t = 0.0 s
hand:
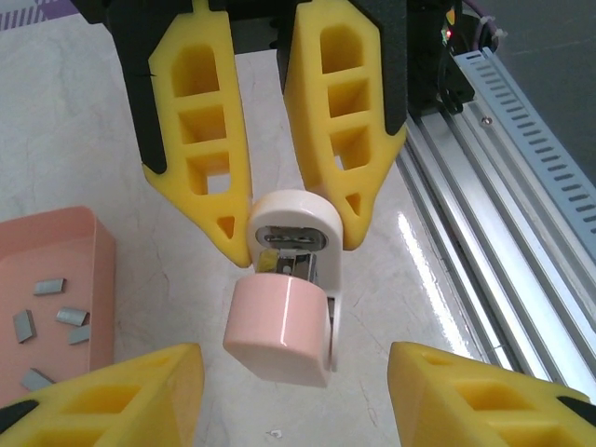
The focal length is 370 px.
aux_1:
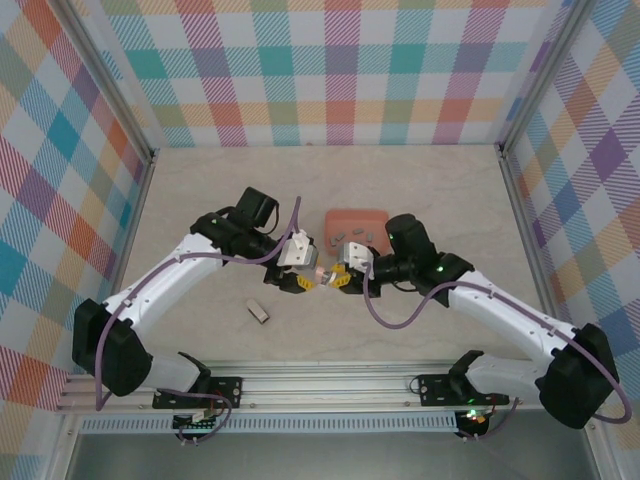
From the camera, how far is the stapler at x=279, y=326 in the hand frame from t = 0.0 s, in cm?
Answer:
8.2 cm
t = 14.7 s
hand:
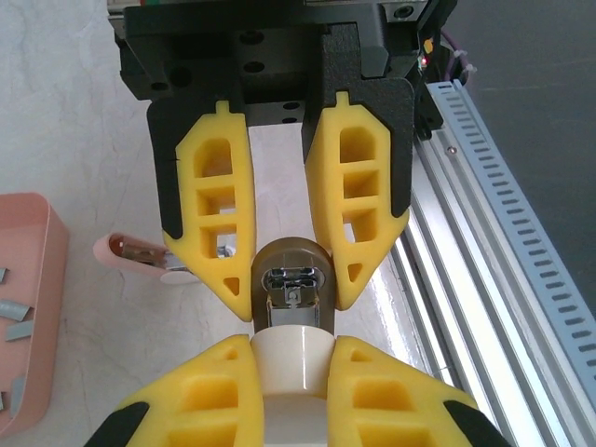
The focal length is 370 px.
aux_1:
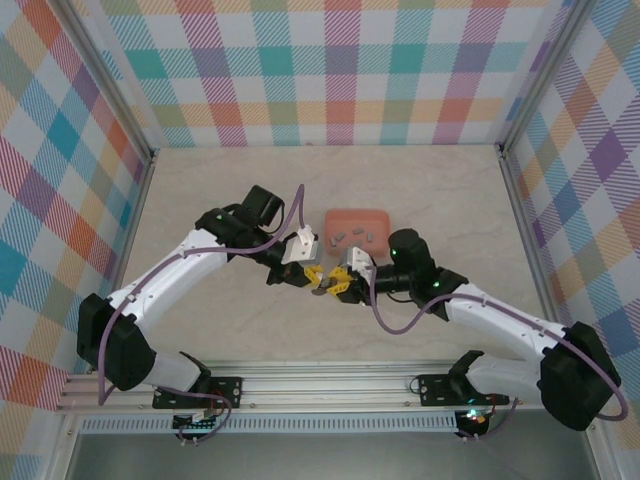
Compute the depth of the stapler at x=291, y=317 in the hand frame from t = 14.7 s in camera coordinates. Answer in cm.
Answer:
9.7 cm
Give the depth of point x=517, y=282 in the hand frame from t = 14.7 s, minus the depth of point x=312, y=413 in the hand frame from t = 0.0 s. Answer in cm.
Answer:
5.8 cm
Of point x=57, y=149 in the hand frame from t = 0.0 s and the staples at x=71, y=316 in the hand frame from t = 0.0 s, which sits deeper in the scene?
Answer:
point x=57, y=149 in the hand frame from t = 0.0 s
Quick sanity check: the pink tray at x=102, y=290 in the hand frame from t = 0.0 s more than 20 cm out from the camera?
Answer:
yes
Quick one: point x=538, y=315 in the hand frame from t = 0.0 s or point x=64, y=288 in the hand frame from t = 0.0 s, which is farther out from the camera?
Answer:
point x=64, y=288 in the hand frame from t = 0.0 s
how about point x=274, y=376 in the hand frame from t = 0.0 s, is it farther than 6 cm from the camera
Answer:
yes
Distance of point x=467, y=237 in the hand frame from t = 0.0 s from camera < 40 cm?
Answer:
yes
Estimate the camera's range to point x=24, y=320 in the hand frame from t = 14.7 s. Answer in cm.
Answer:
29.0 cm
